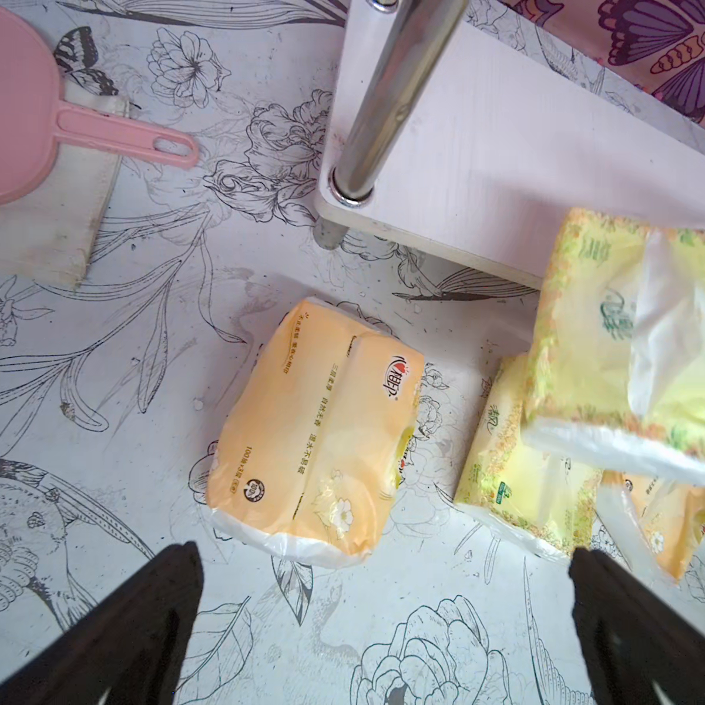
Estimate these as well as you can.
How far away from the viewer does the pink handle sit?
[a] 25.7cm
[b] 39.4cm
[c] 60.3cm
a
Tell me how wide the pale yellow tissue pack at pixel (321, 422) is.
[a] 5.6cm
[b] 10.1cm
b
